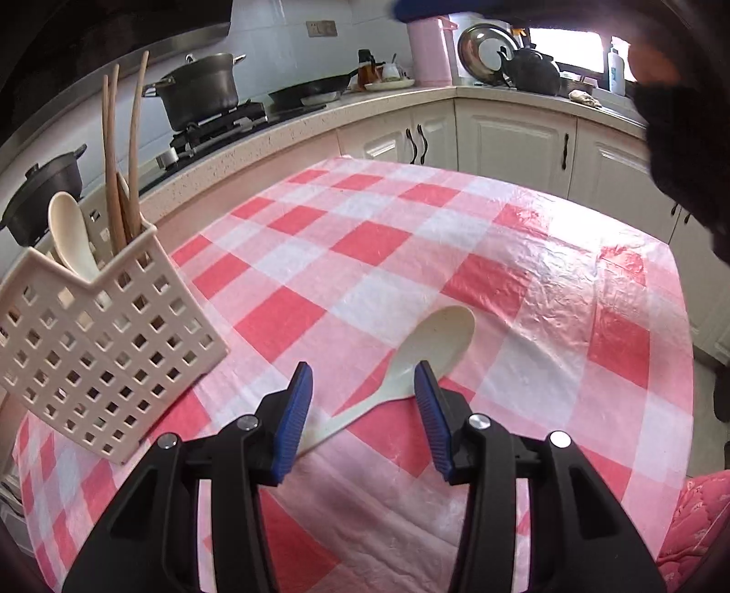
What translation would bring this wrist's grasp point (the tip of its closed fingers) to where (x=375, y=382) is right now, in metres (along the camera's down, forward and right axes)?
(0.012, 0.026, 0.007)

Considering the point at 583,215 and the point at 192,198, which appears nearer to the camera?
the point at 583,215

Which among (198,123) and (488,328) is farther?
(198,123)

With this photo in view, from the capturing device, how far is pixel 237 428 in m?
0.074

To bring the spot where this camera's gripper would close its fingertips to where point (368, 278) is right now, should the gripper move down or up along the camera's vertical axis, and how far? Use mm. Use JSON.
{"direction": "up", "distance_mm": 51}

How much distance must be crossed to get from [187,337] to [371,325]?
123 mm

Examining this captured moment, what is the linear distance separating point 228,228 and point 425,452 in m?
0.361

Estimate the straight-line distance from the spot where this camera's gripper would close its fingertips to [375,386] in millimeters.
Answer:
28

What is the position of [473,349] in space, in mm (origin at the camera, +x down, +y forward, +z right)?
(30, 160, 66)

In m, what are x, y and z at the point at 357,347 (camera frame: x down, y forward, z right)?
(0.030, 0.176, -0.004)

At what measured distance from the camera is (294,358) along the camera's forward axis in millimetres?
177

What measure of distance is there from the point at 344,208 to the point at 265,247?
0.102m

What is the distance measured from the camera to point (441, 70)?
2.327 ft

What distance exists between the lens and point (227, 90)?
0.462 meters

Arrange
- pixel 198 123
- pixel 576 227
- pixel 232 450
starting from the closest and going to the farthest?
pixel 232 450 → pixel 576 227 → pixel 198 123

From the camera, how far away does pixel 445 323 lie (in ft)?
0.497

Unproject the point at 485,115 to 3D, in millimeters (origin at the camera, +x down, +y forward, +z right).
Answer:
(-646, 763, 424)

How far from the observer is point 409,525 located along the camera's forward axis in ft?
0.319

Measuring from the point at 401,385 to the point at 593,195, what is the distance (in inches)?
39.62

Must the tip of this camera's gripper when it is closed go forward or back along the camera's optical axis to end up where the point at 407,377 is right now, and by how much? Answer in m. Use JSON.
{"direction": "forward", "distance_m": 0.021}

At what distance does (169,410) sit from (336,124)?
20.89 inches

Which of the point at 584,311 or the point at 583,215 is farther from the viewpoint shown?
the point at 583,215

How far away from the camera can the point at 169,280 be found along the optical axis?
13.3 centimetres

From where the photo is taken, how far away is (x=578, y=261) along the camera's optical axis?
19.5 cm

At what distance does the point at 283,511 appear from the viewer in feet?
0.355

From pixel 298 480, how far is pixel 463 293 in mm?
160

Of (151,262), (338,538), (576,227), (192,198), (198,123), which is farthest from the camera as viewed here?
(198,123)
